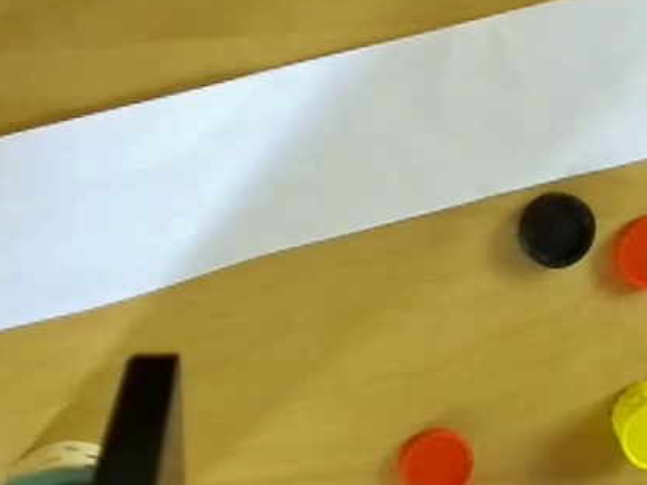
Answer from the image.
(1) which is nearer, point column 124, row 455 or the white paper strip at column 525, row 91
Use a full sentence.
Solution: Of point column 124, row 455 and the white paper strip at column 525, row 91, nearest the camera position is point column 124, row 455.
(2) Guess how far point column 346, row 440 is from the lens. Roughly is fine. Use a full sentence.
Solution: In this image, the depth of point column 346, row 440 is roughly 49 cm.
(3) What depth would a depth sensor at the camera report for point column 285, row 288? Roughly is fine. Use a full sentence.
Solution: Point column 285, row 288 lies at roughly 47 cm from the camera.
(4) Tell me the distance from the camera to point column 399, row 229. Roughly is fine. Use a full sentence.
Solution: From the look of it, point column 399, row 229 is 48 cm from the camera.
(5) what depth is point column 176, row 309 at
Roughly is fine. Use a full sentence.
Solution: Looking through the camera, point column 176, row 309 is about 47 cm away.
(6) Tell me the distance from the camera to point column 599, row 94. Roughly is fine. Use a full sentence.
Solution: In this image, the depth of point column 599, row 94 is roughly 48 cm.
